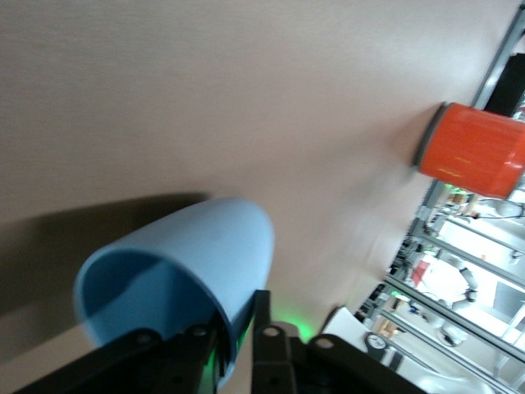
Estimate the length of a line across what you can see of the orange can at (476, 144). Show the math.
True size ~ 17.7 cm
Endpoints: (462, 187), (487, 112)
Size in the image = sqrt((487 - 462)**2 + (187 - 112)**2) = 79 px
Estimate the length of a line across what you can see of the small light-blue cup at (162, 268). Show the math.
True size ~ 6.4 cm
Endpoints: (100, 248), (251, 298)
Size in the image = sqrt((251 - 100)**2 + (298 - 248)**2) = 159 px
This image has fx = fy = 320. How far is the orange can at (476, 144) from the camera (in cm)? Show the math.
Distance = focal length * true size / size in the image = 320 * 17.7 / 79 = 71.7 cm
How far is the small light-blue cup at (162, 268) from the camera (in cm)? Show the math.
Distance = focal length * true size / size in the image = 320 * 6.4 / 159 = 12.9 cm
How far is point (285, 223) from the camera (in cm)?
34.7
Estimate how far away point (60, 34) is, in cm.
11.6
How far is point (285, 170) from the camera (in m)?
0.294
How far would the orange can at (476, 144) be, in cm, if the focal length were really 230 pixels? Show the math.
Distance = focal length * true size / size in the image = 230 * 17.7 / 79 = 51.5 cm
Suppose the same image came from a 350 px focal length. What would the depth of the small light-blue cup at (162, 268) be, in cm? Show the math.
Distance = focal length * true size / size in the image = 350 * 6.4 / 159 = 14.1 cm
